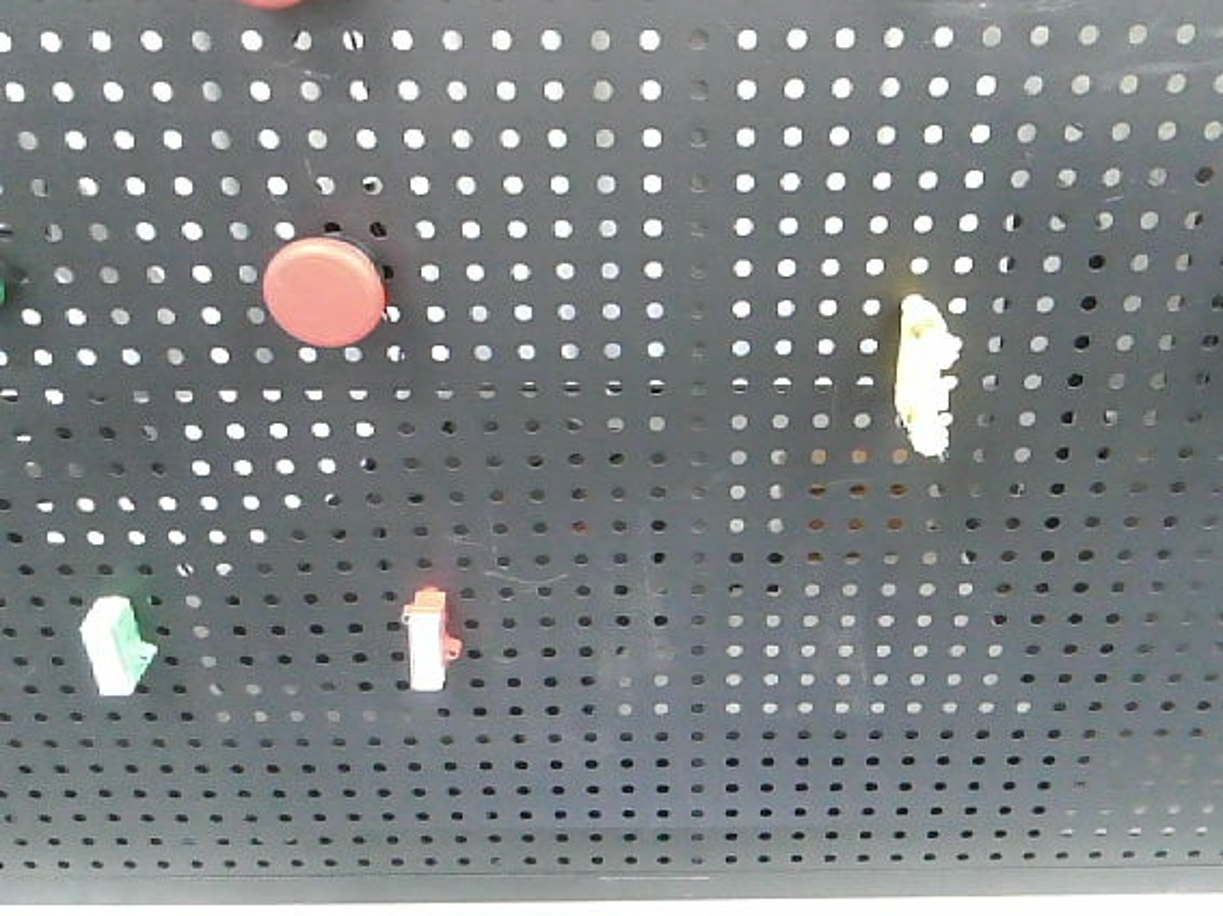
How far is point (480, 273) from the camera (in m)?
0.375
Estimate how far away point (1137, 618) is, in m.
0.450
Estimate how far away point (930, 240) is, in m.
0.374
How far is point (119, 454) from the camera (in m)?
0.407
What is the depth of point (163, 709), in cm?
46.5
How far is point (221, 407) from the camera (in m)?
0.400
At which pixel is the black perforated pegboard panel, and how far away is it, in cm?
(653, 184), 36.5 cm
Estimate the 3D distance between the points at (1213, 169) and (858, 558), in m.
0.194
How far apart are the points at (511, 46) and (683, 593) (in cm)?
22.5
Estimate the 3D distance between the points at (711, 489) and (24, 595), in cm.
28.4
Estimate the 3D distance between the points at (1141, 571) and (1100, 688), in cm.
6.1
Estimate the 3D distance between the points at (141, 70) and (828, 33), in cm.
22.3
